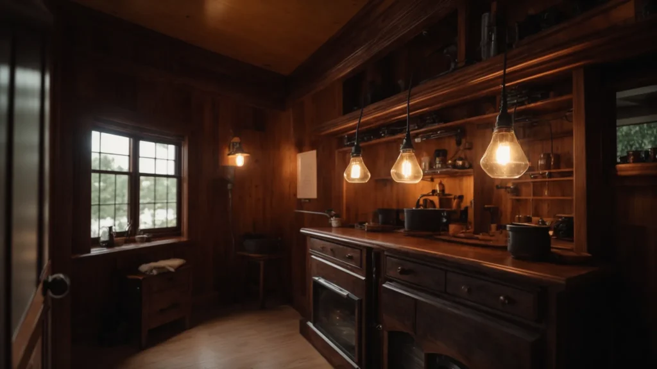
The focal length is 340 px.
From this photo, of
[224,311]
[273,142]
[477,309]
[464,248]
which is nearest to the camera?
[477,309]

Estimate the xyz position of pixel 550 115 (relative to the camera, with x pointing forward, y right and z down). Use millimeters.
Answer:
(2225, 1440, -448)

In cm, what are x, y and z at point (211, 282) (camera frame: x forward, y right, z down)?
(416, -142, 119)

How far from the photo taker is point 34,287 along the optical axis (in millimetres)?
1019

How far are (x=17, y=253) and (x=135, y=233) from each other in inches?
129

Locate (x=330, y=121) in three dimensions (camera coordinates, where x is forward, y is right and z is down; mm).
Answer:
(3498, 23, -646)

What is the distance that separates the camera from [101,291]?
3.23m

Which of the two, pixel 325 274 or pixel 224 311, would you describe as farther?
pixel 224 311

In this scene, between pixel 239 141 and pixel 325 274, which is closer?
pixel 325 274

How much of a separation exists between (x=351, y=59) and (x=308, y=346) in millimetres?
2623

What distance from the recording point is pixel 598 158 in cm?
165

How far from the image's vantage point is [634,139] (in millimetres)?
1706

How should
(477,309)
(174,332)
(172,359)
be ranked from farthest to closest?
1. (174,332)
2. (172,359)
3. (477,309)

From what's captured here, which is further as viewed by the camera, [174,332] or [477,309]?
[174,332]

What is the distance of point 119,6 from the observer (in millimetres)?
2781

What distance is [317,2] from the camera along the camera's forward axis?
268 cm

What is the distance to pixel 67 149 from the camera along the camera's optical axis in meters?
2.79

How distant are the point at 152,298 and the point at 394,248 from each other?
2.34 m

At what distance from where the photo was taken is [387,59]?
11.0 feet

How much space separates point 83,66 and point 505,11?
3529 millimetres

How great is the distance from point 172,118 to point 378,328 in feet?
10.2

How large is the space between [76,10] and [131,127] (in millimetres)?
1127

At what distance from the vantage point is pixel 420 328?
187cm
